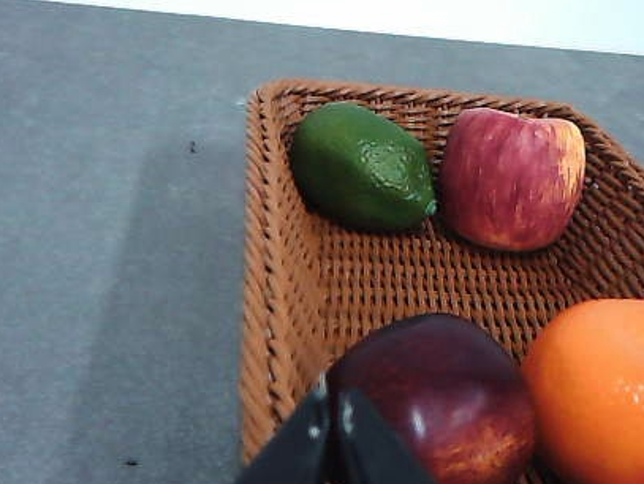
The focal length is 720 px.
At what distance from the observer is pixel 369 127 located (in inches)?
14.12

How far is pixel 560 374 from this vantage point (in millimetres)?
229

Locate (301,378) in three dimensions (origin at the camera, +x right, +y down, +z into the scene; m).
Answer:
(-0.006, 0.043, 0.228)

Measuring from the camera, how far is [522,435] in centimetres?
20.7

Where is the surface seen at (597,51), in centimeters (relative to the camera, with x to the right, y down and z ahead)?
(29.1, -20.2, 75.5)

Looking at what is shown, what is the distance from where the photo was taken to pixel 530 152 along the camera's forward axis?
0.333 metres

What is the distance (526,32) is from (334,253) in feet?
1.575

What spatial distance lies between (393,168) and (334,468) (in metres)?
0.252

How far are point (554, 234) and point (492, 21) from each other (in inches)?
17.17

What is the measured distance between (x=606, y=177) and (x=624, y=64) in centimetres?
42.7

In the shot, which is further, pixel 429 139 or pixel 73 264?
pixel 429 139

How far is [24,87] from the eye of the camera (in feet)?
1.674

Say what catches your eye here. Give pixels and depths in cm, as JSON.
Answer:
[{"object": "smooth reddish-brown egg", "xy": [437, 408], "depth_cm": 19.8}, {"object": "dark green fruit", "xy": [364, 165], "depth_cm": 34.8}, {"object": "streaked red apple", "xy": [511, 179], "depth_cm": 33.5}, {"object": "basket", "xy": [288, 318], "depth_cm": 23.2}]

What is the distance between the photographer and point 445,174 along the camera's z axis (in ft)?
1.179

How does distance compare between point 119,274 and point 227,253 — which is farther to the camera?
point 227,253

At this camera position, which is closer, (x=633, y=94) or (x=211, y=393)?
(x=211, y=393)

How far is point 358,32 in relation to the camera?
71.9 cm

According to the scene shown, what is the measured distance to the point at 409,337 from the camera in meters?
0.216
